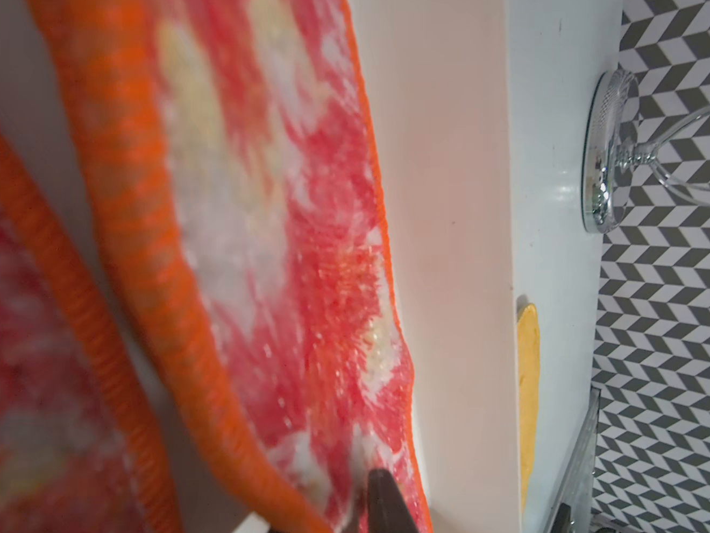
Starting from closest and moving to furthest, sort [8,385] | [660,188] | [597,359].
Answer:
[8,385], [660,188], [597,359]

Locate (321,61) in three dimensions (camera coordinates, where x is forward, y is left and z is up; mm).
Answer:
(76, 7, 40)

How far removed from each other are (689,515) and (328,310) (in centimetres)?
87.1

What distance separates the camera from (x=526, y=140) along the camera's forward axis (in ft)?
0.788

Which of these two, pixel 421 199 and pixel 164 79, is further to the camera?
pixel 421 199

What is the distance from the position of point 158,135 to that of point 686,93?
0.606 metres

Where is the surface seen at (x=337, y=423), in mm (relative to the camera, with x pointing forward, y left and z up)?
(90, 5, -37)

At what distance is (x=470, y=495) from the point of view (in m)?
0.172

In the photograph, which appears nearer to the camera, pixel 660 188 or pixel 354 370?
pixel 354 370

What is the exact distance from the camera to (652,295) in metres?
0.561

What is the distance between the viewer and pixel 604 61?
1.265 feet

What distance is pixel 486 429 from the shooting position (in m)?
0.150

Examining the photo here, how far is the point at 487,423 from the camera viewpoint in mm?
149

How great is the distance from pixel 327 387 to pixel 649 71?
0.576m

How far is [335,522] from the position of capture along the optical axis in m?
0.083

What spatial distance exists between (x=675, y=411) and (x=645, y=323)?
0.459ft

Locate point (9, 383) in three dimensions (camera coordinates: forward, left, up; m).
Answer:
(0.045, 0.047, -0.015)

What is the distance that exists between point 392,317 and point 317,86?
6.3 centimetres

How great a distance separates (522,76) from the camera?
0.223m

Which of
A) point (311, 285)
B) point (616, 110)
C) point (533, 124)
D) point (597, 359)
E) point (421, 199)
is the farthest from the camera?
point (597, 359)

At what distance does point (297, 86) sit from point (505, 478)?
0.536ft

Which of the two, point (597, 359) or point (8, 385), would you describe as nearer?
point (8, 385)

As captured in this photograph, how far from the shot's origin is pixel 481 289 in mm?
123
